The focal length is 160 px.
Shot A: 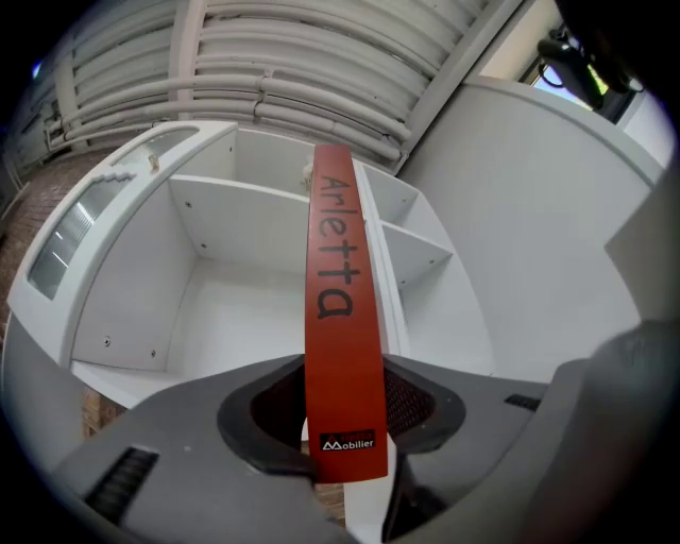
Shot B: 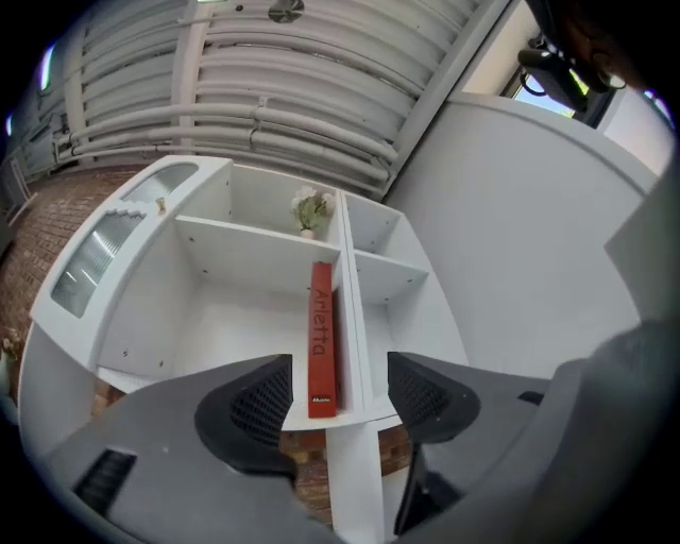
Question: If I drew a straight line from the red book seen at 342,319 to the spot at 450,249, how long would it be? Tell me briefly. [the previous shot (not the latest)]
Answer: Just about 19.0 inches.

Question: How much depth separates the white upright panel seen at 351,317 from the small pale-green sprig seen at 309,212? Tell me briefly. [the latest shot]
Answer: About 8.5 inches further away.

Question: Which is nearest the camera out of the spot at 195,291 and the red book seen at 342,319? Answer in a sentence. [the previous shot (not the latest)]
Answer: Pretty sure it's the red book seen at 342,319.

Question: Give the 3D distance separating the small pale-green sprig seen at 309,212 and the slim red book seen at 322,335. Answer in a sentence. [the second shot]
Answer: They're about 15.5 inches apart.

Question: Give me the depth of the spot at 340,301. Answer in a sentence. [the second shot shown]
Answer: I'd estimate 12.0 inches.

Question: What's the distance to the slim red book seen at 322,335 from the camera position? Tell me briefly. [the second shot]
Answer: Maybe 9.0 inches.

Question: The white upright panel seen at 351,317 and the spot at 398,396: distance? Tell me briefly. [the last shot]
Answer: Straight line: 7.9 inches.

